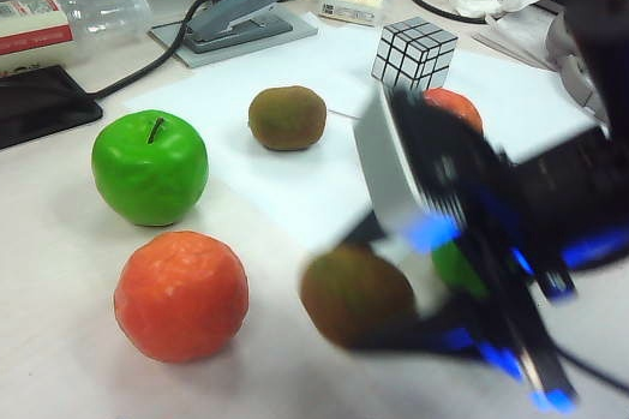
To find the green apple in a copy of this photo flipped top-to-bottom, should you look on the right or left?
left
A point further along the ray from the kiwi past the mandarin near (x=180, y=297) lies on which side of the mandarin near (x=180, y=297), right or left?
left
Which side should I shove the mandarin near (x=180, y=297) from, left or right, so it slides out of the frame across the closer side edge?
right
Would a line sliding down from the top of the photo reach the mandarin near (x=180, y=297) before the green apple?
no
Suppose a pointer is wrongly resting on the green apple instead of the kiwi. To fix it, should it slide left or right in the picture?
right
